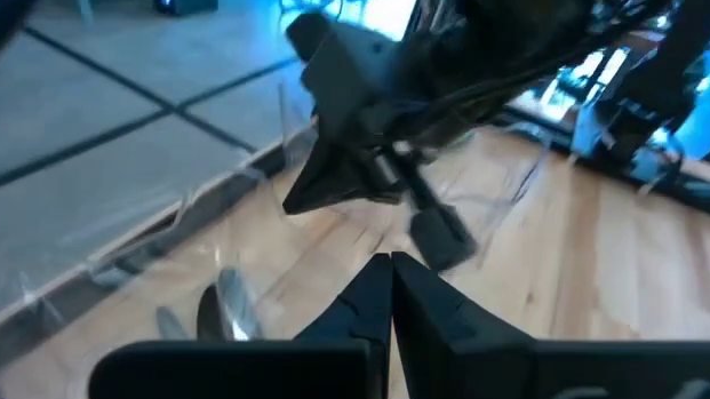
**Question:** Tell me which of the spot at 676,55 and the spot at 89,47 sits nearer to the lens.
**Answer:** the spot at 676,55

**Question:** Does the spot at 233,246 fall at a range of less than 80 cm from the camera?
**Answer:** yes

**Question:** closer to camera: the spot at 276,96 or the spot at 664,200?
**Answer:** the spot at 664,200

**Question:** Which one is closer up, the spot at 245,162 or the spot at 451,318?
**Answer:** the spot at 451,318

